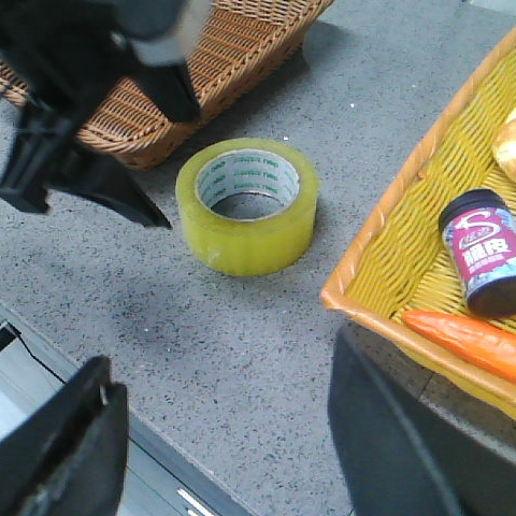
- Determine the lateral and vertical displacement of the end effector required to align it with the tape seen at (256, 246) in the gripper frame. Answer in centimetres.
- The sideways and vertical offset from the gripper's axis to the tape seen at (256, 246) is 2.6 cm to the right and 6.5 cm down.
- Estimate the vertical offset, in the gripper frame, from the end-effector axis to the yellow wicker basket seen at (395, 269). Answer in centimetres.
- It's 7.2 cm down.
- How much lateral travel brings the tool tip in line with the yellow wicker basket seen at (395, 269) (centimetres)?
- About 11.9 cm to the right, I think.
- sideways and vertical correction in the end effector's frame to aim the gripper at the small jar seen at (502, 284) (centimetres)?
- Move the gripper 17.5 cm to the right and 6.9 cm down.
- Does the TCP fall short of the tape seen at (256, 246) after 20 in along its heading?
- no
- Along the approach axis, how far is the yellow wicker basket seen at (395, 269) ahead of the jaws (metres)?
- 0.238 m.
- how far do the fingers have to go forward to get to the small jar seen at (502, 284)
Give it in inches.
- About 8.1 in, forward only.
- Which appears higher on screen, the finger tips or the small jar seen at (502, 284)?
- The small jar seen at (502, 284) is higher in the photo.
